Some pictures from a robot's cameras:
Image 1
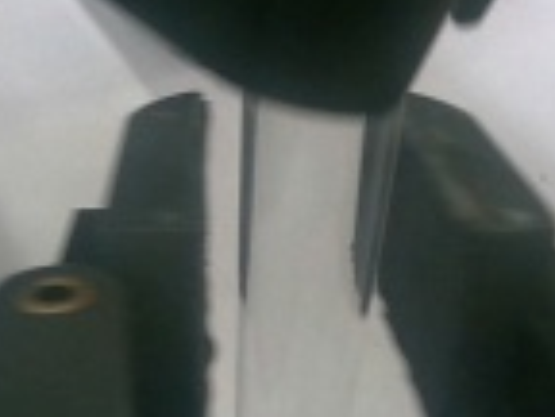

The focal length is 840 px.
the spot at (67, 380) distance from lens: 6 cm
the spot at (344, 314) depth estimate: 10 cm
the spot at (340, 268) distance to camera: 9 cm
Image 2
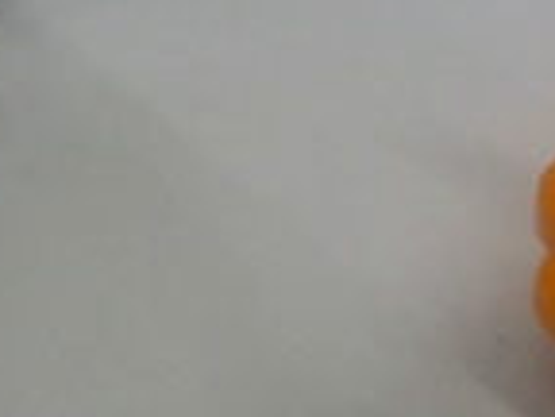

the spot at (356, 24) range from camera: 30 cm
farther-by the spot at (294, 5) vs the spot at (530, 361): 11 cm
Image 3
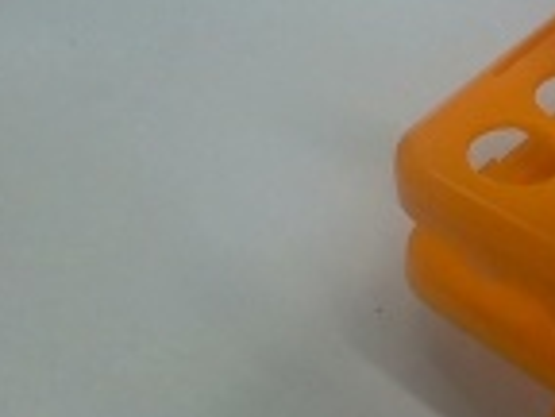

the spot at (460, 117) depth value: 17 cm
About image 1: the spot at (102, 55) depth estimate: 29 cm
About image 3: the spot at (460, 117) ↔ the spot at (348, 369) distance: 6 cm
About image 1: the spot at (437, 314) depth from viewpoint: 8 cm
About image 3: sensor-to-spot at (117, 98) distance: 27 cm
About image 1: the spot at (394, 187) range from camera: 9 cm
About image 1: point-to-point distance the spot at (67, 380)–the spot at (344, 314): 4 cm
